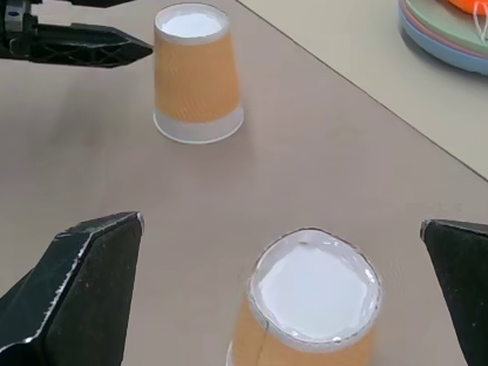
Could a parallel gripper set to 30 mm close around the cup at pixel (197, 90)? no
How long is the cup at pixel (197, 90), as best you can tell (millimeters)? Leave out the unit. 102
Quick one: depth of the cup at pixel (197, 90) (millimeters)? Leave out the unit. 344
